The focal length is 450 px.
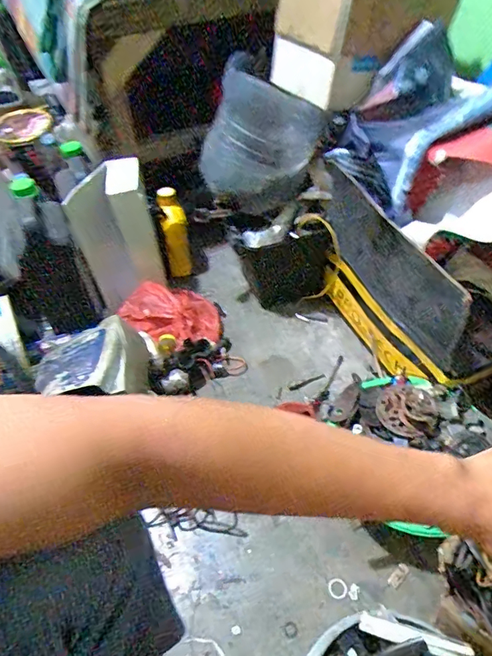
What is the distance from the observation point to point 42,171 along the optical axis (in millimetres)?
1080

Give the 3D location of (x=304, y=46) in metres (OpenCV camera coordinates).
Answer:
(0.123, -0.596, 0.943)

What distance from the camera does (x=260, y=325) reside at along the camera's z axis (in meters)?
1.09

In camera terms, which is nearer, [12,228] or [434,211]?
[434,211]

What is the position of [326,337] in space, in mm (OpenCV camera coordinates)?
(184, 22, 1020)

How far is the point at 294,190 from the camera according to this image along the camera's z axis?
1.01 m

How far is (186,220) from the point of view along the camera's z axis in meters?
1.05

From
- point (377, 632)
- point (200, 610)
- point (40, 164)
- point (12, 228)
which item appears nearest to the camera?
point (377, 632)

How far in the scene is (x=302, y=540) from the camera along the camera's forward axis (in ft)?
2.40

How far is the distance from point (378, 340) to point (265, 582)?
514 mm

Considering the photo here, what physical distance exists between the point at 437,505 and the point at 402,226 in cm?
52.2

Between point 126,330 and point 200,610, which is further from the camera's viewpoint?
point 126,330

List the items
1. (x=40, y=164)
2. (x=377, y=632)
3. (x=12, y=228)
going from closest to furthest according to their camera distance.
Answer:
(x=377, y=632)
(x=12, y=228)
(x=40, y=164)

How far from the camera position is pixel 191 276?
1.16 metres

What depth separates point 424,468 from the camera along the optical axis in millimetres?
336

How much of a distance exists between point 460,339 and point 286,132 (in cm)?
53.5

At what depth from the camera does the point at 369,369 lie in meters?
0.94

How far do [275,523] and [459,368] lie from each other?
1.363ft

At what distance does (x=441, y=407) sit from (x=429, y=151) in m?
0.39

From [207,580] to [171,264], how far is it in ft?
2.40

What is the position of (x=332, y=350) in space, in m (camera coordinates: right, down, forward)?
(0.194, 0.051, 0.998)

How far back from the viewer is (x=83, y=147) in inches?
40.91

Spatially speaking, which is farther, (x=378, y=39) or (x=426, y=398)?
(x=378, y=39)
